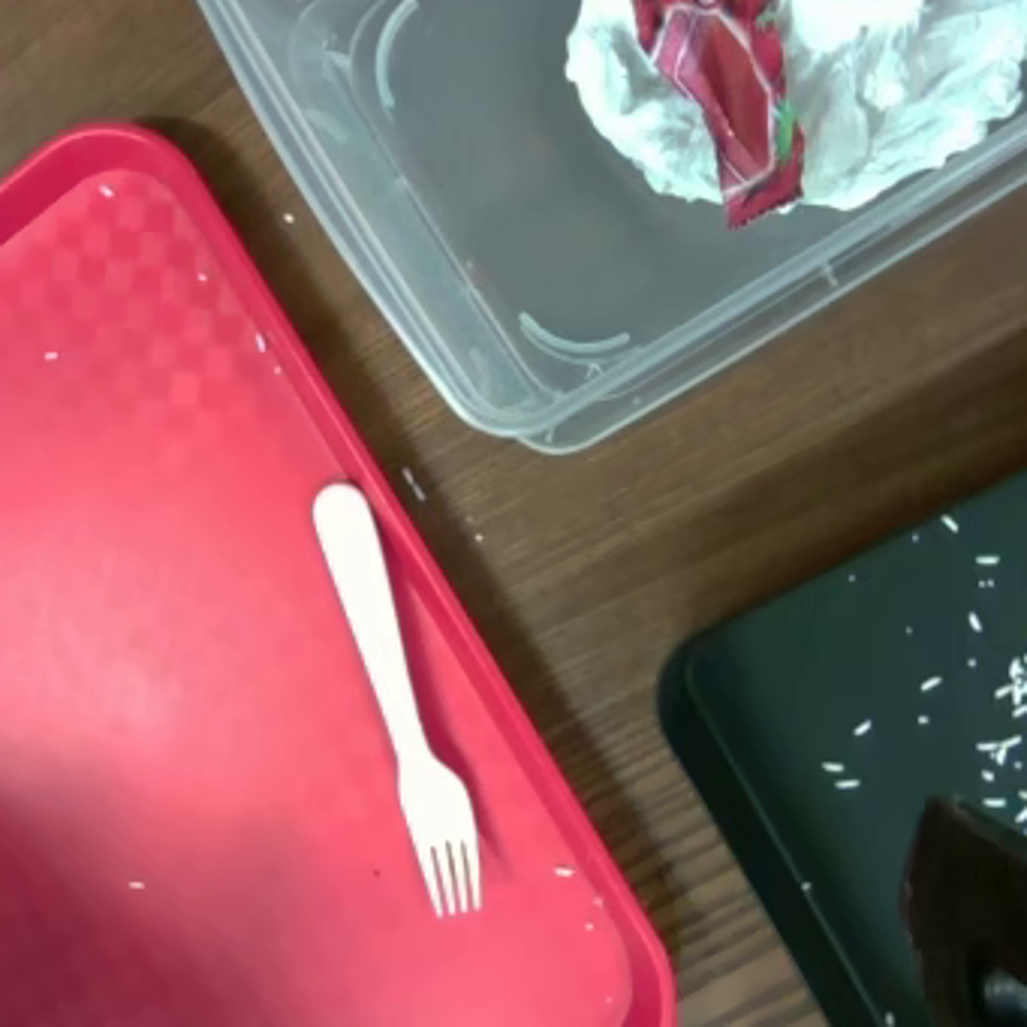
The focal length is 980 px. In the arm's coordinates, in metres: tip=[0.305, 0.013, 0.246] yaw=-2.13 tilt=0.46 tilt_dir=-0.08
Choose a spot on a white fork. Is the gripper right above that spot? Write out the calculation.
White fork: pixel (438, 814)
Where the gripper would land: (600, 564)
Offset right in the picture ≈ -0.058 m
Offset up in the picture ≈ -0.093 m
Picture right, in the arm's axes = (cos(yaw), sin(yaw)) = (cos(-2.13), sin(-2.13)) = (-0.531, -0.848)
Picture up, in the arm's axes = (-sin(yaw), cos(yaw)) = (0.848, -0.531)
Move = offset right · picture right + offset up · picture up = -0.058 · (-0.531, -0.848) + (-0.093) · (0.848, -0.531) = (-0.048, 0.099) m
New position = tip + move = (0.305, 0.013) + (-0.048, 0.099) = (0.257, 0.112) m
Distance to move = √((-0.048)² + 0.099²) = 0.110 m
Lined up (within 0.02 m)? 0.110 ≥ 0.02, so no
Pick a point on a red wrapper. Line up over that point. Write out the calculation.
Red wrapper: pixel (694, 34)
Where the gripper would land: (600, 564)
Offset right in the picture ≈ 0.029 m
Offset up in the picture ≈ 0.167 m
Picture right, in the arm's axes = (cos(yaw), sin(yaw)) = (cos(-2.13), sin(-2.13)) = (-0.531, -0.848)
Picture up, in the arm's axes = (-sin(yaw), cos(yaw)) = (0.848, -0.531)
Move = offset right · picture right + offset up · picture up = 0.029 · (-0.531, -0.848) + 0.167 · (0.848, -0.531) = (0.126, -0.113) m
New position = tip + move = (0.305, 0.013) + (0.126, -0.113) = (0.431, -0.100) m
Distance to move = √(0.126² + (-0.113)²) = 0.169 m
Lined up before the move (within 0.02 m)? 0.169 ≥ 0.02, so no
